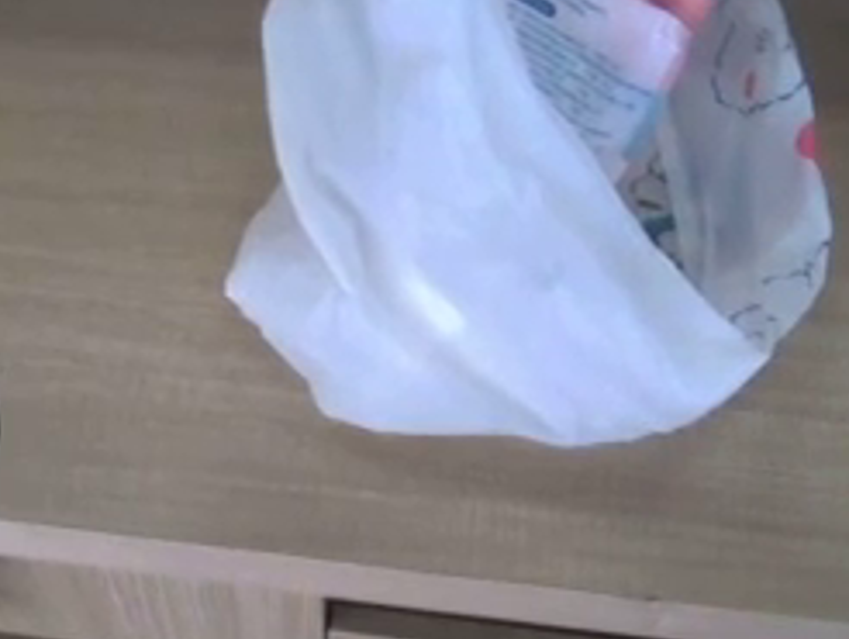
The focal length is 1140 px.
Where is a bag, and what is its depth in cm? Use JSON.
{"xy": [460, 284], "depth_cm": 37.7}
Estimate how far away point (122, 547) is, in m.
0.40
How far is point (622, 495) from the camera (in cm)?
40.8
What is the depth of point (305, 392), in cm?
43.3
